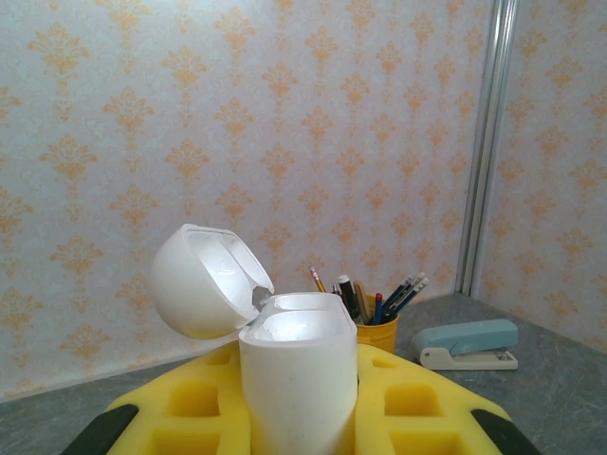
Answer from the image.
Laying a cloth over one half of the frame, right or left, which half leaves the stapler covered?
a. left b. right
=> b
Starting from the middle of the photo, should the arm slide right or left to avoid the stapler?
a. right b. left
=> b
